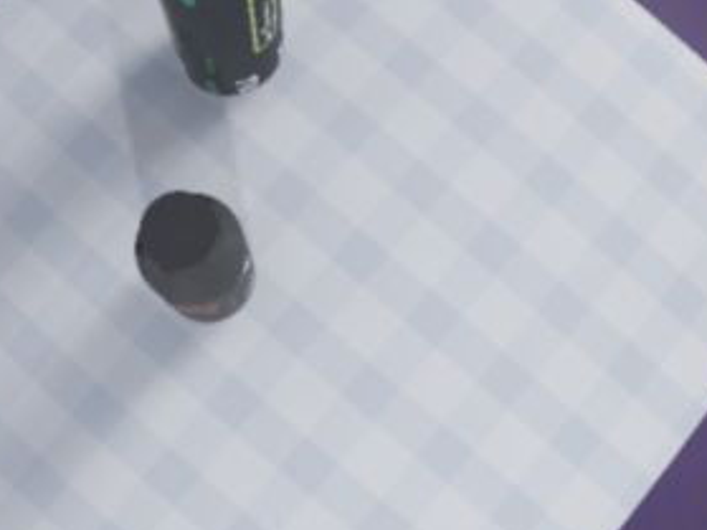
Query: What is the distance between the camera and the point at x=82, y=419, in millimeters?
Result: That's 422mm.
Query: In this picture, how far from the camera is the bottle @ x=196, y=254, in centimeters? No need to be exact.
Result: About 34cm from the camera.
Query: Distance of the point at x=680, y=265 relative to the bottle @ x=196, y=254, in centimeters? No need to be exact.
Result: About 25cm, straight-line.
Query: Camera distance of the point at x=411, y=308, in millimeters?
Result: 439mm from the camera.
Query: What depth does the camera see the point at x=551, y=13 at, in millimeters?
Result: Somewhere near 470mm.
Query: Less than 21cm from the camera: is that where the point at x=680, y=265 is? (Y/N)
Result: N.
